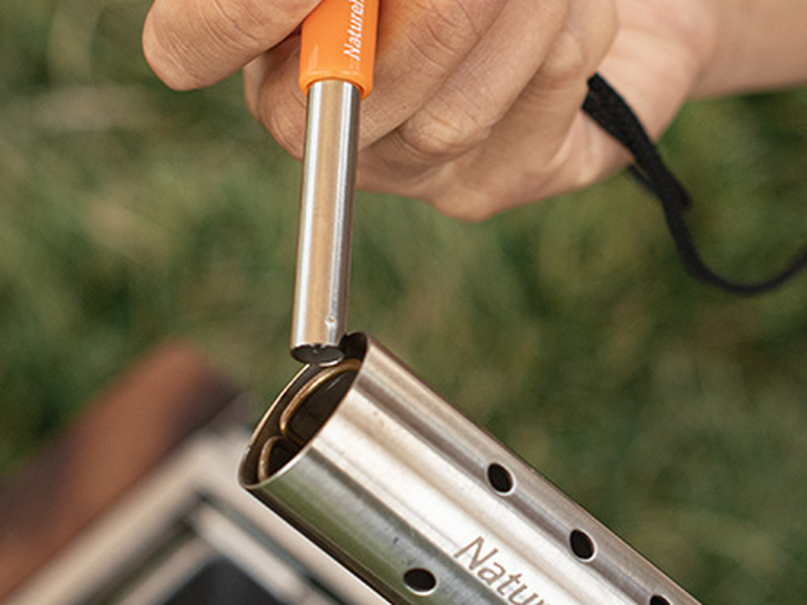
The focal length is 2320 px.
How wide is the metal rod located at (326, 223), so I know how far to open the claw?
0.9 cm
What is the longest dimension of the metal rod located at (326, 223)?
5.6 cm
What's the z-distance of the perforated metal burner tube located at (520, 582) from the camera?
42.0 cm
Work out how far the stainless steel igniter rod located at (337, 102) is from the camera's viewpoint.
47.7 cm
